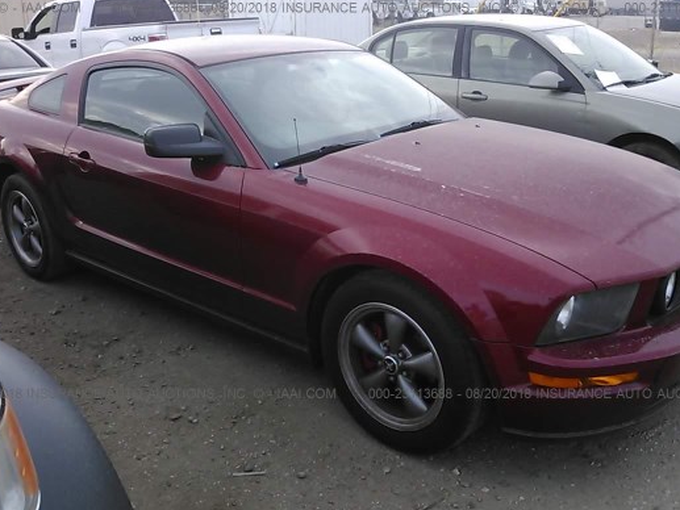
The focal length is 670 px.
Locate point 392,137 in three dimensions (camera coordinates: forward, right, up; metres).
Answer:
(3.19, 0.25, 0.56)

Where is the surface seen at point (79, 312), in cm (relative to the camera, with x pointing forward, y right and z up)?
(394, -150, -33)

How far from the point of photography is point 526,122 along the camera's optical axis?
5456 millimetres

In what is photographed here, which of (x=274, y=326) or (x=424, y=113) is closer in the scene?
(x=274, y=326)

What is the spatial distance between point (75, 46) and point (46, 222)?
799 cm

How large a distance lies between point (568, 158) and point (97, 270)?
259 cm

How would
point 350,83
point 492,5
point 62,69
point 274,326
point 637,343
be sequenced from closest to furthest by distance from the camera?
point 637,343, point 274,326, point 350,83, point 62,69, point 492,5

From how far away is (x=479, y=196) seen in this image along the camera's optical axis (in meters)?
2.55

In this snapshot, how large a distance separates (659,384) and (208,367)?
6.65ft

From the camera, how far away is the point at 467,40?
582cm

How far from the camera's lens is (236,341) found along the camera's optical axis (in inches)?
140

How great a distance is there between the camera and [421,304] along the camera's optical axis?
7.73 feet

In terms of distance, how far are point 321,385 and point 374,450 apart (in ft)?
1.76

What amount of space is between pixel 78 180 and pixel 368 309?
2.02 m

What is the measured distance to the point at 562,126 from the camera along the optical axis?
17.3 feet

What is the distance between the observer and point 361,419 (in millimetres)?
2747

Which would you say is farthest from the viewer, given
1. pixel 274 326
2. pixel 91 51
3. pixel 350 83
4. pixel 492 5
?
pixel 492 5

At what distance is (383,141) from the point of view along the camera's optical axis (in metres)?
3.13

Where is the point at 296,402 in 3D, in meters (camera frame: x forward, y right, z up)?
(3.01, -0.19, -0.66)

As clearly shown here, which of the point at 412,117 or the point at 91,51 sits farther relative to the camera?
the point at 91,51

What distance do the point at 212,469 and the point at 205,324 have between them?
121 cm

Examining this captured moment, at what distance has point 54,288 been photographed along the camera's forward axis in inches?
167

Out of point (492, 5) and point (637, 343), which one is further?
point (492, 5)
